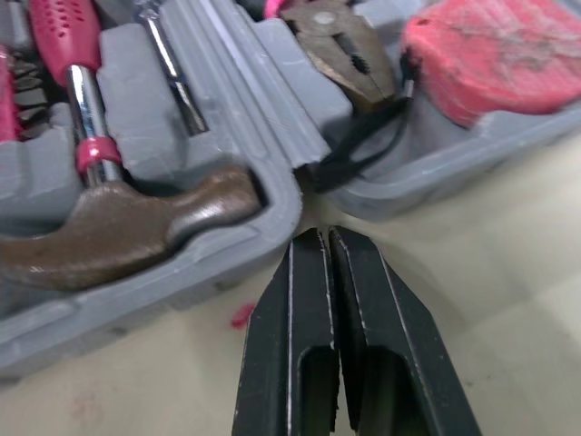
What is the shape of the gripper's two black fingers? The fingers are elongated and taper towards their tips.
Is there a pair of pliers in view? Yes, a pair of pliers is partly visible near the top of the photo.
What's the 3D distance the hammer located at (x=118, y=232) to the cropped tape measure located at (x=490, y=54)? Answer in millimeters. 124
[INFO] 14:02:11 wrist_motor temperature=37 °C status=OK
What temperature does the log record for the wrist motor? The log records a wrist motor temperature of 37 °C.
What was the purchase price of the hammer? Cannot be determined from the photo.
